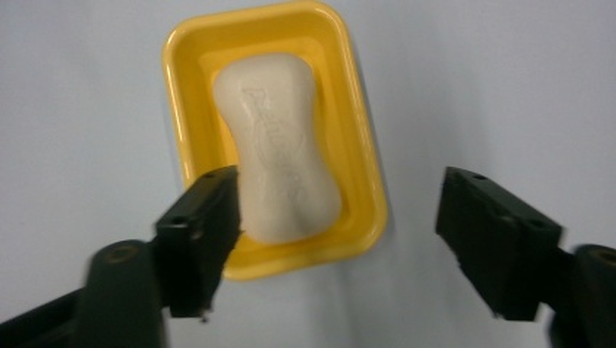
The depth of pixel 76,32 exceeds that of pixel 269,222 by 37 millimeters.
The scene depth at pixel 96,266 is 62 millimeters.
Taking the yellow soap dish seen at 175,87 as the reference, pixel 603,202 is farther away by 49 millimeters.
Looking through the camera, pixel 340,225 is about 166 millimeters away.
Measured from the camera, pixel 594,160 is 200 millimeters away.
Looking through the camera, pixel 124,105 is about 181 millimeters away.
